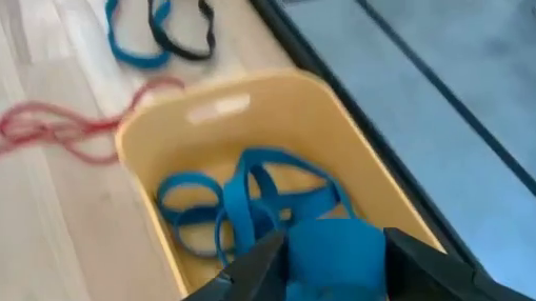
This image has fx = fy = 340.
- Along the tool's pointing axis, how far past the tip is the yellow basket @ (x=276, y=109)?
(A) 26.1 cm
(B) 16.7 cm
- (B)
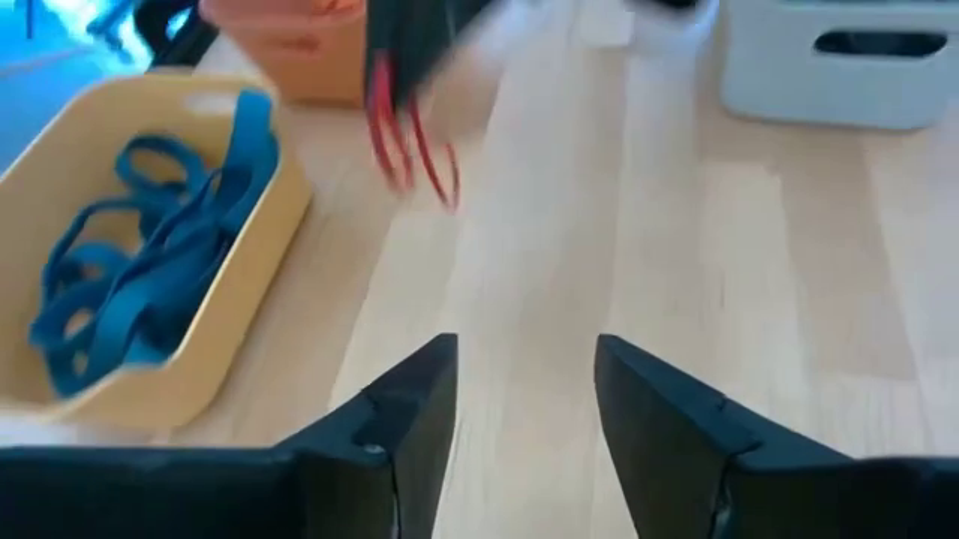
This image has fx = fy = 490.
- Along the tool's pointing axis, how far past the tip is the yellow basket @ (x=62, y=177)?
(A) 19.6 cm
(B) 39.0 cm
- (A)
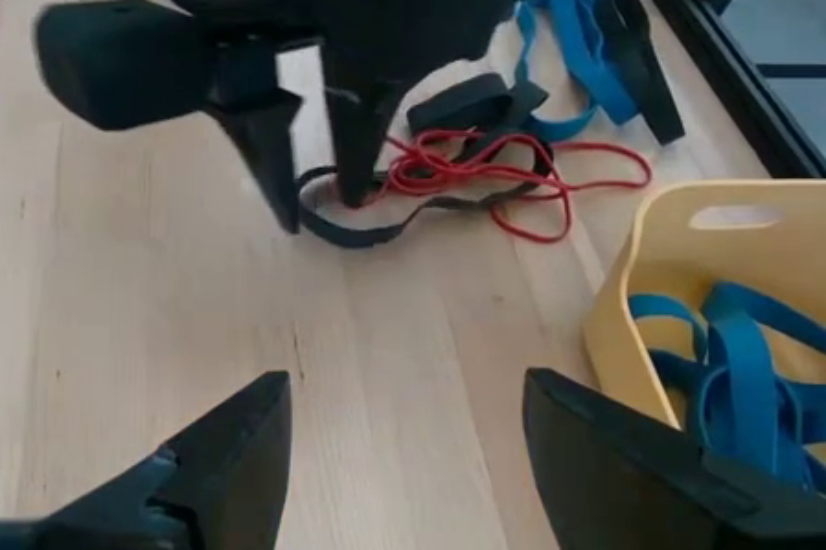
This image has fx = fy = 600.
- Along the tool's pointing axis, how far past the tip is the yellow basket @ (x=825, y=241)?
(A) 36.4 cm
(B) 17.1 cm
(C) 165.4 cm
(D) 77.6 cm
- (B)
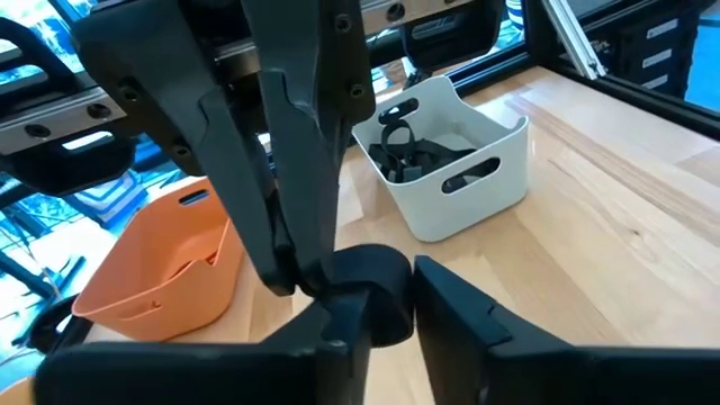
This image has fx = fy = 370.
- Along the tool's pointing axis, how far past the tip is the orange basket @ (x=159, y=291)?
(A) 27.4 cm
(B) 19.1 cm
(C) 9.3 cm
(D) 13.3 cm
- (B)
